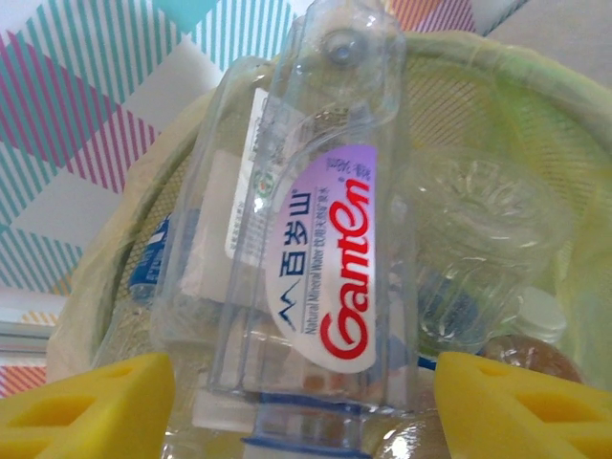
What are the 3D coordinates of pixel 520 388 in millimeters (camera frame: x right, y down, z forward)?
(41, 30, 70)

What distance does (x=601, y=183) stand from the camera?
4.97 inches

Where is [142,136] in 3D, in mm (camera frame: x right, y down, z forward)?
(-159, -95, 374)

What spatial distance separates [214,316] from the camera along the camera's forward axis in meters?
0.14

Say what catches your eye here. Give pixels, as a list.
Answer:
- clear bottle (319, 239)

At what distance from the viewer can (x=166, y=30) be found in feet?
1.03

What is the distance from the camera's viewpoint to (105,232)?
232 millimetres

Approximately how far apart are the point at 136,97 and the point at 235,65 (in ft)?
0.69

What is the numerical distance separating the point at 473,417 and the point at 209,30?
0.35m

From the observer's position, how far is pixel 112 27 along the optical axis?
0.29 m

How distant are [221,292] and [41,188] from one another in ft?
1.07

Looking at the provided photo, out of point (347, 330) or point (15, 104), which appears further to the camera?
point (15, 104)

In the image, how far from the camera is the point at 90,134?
0.35 m

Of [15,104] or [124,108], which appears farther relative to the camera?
[124,108]

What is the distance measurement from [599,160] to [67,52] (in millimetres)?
350

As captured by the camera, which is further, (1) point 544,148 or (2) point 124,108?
(2) point 124,108

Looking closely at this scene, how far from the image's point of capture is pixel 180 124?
0.750ft

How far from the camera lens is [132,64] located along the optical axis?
1.051ft
